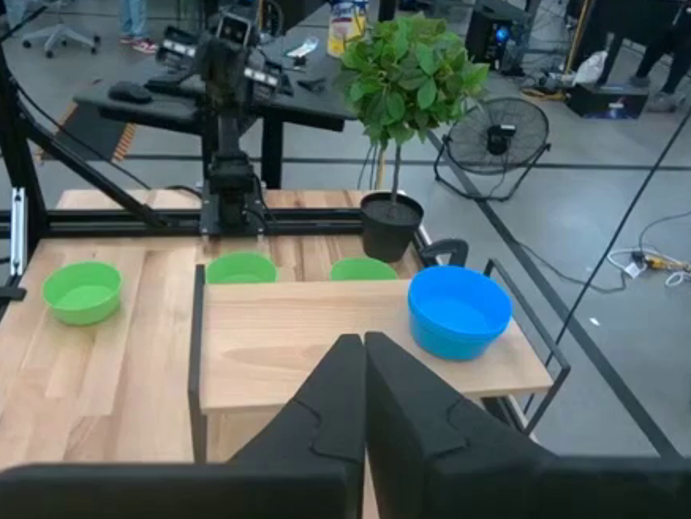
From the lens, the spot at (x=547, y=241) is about 268.4 centimetres away.
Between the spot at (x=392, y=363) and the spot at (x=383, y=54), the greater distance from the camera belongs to the spot at (x=383, y=54).
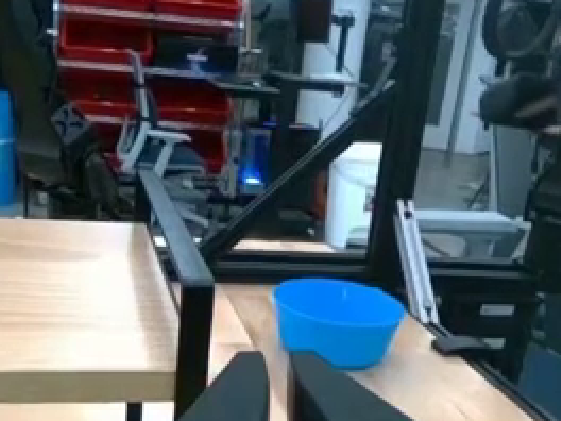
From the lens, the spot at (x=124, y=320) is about 26.3 centimetres away.
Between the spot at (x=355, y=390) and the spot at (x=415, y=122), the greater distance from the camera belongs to the spot at (x=415, y=122).
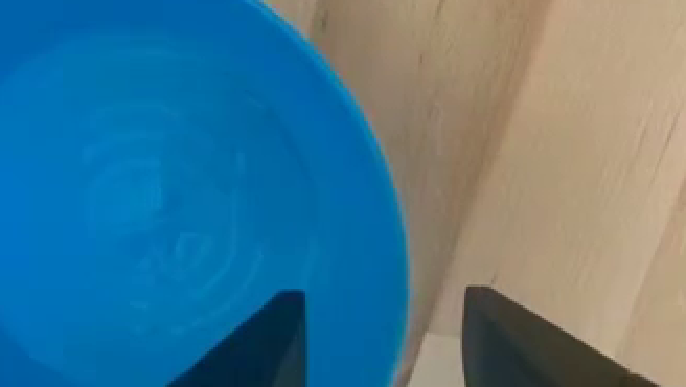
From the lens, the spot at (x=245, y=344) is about 8.1 centimetres away.
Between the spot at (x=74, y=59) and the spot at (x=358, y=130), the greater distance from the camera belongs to the spot at (x=74, y=59).
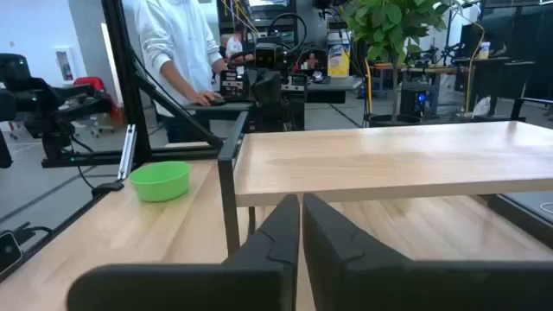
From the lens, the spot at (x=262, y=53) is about 57.0 centimetres away.
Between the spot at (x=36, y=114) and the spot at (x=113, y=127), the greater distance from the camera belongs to the spot at (x=113, y=127).
